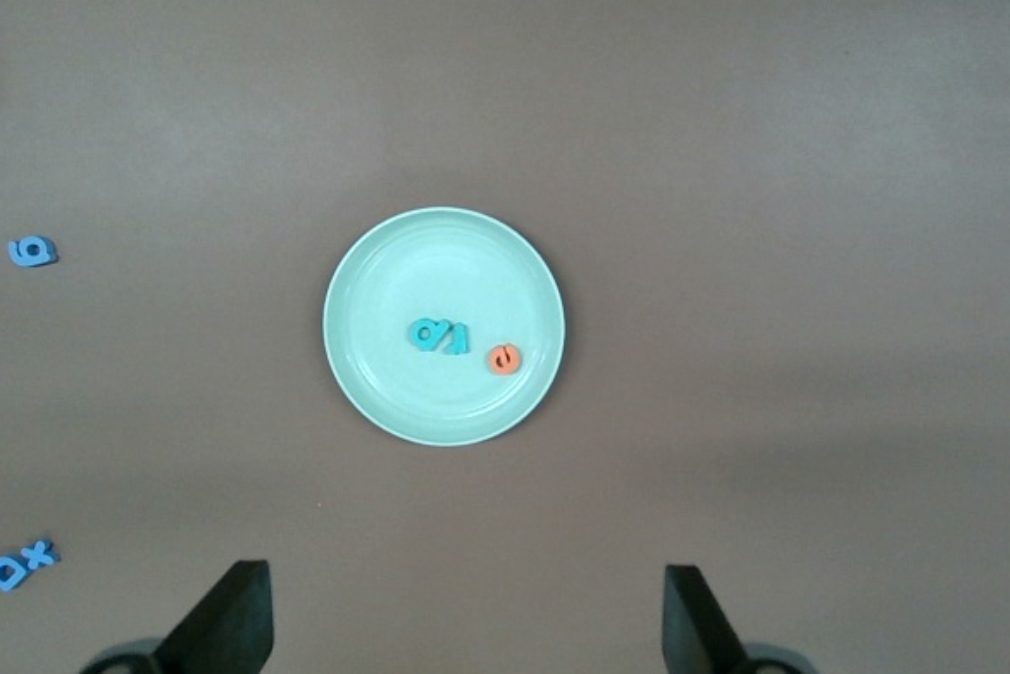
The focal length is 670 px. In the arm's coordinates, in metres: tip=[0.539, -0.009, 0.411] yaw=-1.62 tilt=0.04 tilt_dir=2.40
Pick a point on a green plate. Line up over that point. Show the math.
Green plate: pixel (385, 380)
Going straight down, the gripper lands at: (511, 339)
Error right in the image: about -0.108 m
Error up in the image: about -0.034 m
Image right, in the arm's axes = (cos(yaw), sin(yaw)) = (cos(-1.62), sin(-1.62)) = (-0.049, -0.999)
Image up, in the arm's axes = (-sin(yaw), cos(yaw)) = (0.999, -0.049)
Move = error right * image right + error up * image up = -0.108 * (-0.049, -0.999) + (-0.034) * (0.999, -0.049) = (-0.029, 0.110) m
Target = tip + move = (0.539, -0.009) + (-0.029, 0.110) = (0.510, 0.101) m
Length of the move = sqrt((-0.029)^2 + 0.110^2) = 0.114 m
Lined up to begin with (within 0.02 m)? 0.114 >= 0.02, so no
